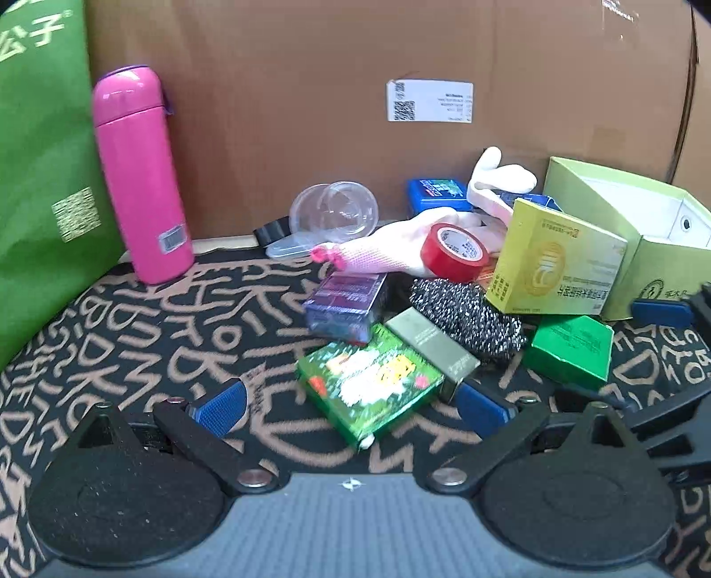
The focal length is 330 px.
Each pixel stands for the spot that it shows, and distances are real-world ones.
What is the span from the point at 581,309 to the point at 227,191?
1.034 ft

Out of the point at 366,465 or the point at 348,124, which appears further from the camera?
the point at 348,124

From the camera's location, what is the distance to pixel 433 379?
16.7 centimetres

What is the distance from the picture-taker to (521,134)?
250mm

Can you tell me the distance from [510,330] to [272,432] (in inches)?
5.84

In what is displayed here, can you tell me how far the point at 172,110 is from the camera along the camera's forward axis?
224 millimetres

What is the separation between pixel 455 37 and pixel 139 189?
0.283m

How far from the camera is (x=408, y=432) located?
167 mm

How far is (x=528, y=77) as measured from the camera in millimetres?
210

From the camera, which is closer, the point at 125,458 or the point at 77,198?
the point at 125,458

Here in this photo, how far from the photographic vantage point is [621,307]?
202 millimetres

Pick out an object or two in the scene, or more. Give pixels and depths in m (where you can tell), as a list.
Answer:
- open lime cardboard box (631, 214)
- patterned cloth (133, 338): 0.212 m
- knit glove (382, 251): 0.213 m
- green fabric bag (40, 155)
- cardboard wall (310, 89): 0.226 m

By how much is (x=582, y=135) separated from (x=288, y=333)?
338 mm

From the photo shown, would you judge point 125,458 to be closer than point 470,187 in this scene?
Yes

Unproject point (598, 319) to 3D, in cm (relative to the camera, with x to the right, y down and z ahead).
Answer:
(20.4, 1.3, 21.7)

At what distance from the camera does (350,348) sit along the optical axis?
0.184 m

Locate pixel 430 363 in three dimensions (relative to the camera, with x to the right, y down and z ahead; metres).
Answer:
(0.042, 0.032, 0.173)

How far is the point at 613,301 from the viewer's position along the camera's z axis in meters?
0.200
